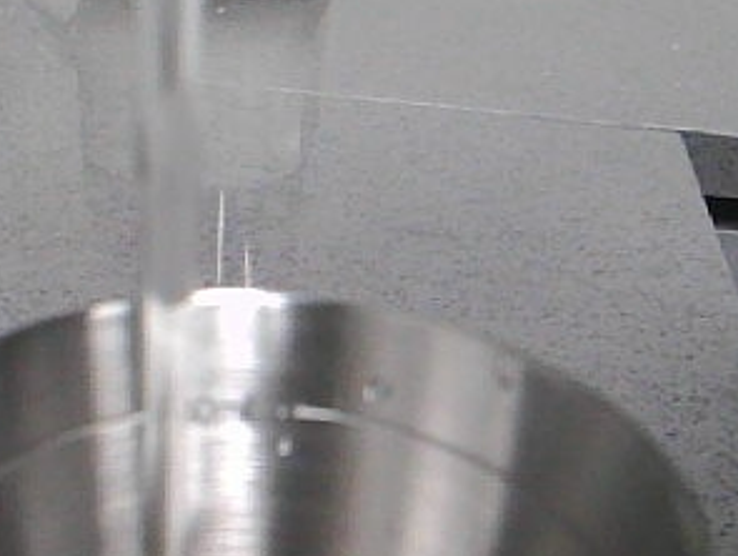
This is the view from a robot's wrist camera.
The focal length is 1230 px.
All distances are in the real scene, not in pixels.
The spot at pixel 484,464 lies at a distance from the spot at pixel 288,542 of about 3 cm.
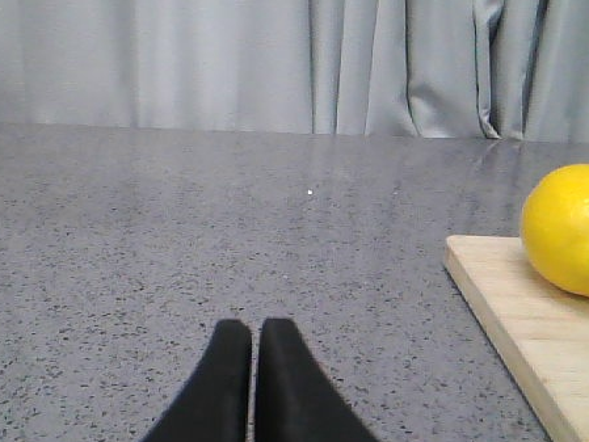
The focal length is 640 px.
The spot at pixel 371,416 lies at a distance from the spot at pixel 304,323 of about 7 cm.
